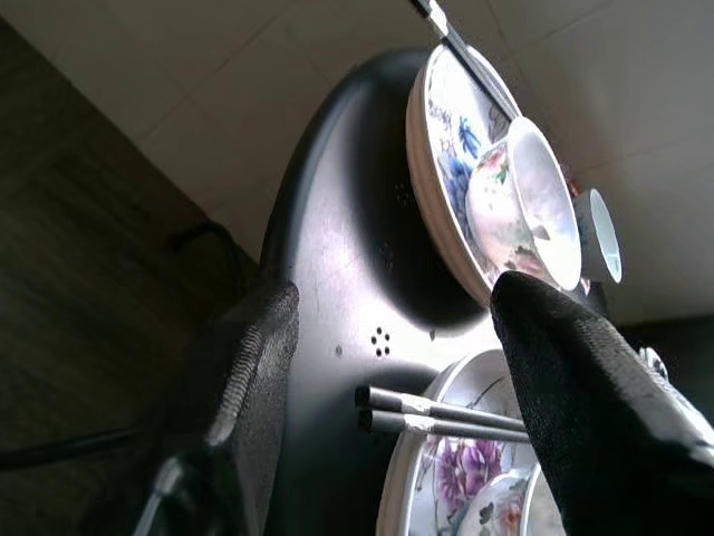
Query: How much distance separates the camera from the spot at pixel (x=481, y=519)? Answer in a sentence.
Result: It's about 23.2 centimetres away.
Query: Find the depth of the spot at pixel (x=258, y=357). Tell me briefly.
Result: Somewhere near 6.8 centimetres.
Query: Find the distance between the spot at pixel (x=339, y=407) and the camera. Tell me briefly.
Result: Maybe 21.2 centimetres.
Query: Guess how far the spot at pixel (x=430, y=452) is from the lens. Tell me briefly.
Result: Somewhere near 25.1 centimetres.
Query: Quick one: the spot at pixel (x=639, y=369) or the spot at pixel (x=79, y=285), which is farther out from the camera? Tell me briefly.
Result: The spot at pixel (x=79, y=285), by depth.
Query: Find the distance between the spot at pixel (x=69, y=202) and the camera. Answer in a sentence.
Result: It's 81.4 centimetres away.
